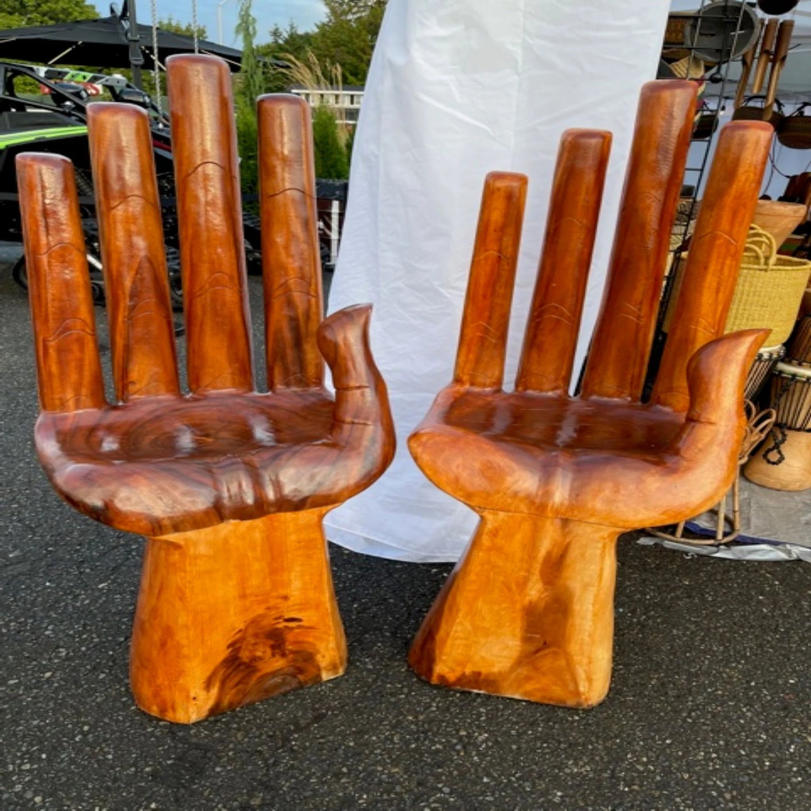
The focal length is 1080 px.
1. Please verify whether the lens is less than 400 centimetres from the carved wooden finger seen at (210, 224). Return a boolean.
True
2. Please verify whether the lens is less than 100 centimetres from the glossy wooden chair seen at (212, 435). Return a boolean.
False
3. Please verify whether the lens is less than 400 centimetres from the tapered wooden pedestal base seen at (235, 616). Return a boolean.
True
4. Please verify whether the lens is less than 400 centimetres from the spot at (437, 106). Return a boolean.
True
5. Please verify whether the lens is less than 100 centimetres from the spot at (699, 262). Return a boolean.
False
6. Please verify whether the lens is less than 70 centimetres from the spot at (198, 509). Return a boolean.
False
